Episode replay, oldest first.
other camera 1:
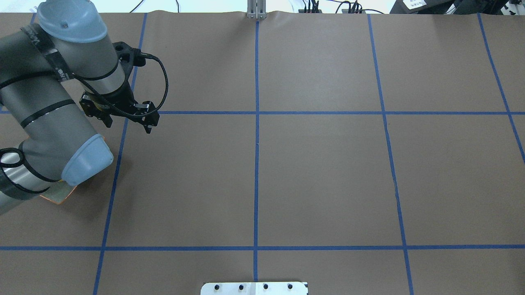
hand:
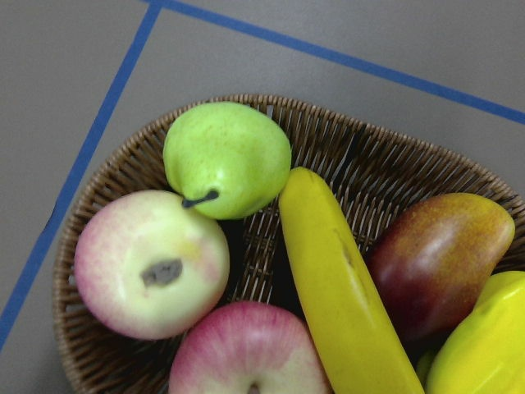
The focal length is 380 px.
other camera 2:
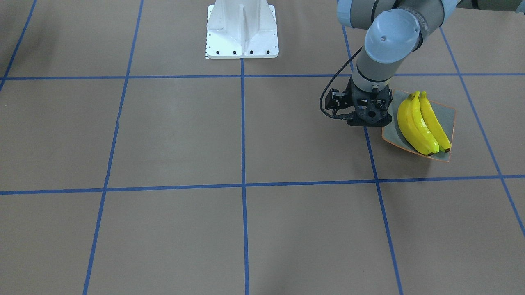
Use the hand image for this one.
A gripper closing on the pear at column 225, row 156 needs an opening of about 0.074 m.
